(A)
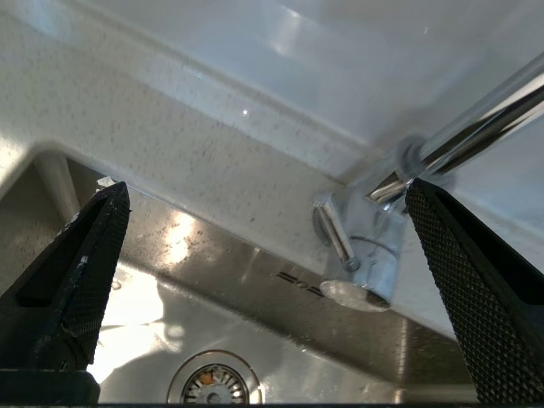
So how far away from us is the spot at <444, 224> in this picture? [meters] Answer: about 0.100 metres
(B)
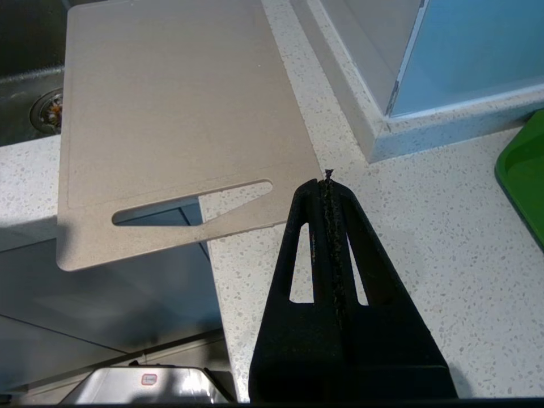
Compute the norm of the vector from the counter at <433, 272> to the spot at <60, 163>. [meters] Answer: about 0.370 metres
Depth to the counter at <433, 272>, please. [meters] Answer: about 0.301 metres
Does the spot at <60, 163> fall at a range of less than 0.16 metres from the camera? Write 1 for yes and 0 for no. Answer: 0
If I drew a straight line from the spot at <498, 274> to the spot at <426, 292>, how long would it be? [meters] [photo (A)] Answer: about 0.275 metres
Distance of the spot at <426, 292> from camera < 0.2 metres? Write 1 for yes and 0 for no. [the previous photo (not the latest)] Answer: 0
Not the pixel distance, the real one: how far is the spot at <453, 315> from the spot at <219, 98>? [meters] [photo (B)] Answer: about 0.308 metres
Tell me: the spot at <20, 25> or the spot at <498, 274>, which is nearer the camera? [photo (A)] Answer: the spot at <498, 274>
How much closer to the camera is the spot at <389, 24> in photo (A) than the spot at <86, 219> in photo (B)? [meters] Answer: 0.125 metres
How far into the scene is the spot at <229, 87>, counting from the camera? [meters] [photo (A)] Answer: about 0.286 metres
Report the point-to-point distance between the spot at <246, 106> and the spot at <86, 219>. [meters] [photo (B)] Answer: about 0.194 metres
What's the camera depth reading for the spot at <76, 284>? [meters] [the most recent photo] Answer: about 0.515 metres
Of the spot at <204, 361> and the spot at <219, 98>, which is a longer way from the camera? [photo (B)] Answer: the spot at <204, 361>
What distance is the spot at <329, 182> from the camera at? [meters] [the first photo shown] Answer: about 0.341 metres
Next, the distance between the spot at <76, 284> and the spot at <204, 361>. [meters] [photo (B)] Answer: about 0.666 metres
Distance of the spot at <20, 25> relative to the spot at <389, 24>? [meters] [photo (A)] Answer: about 0.274 metres
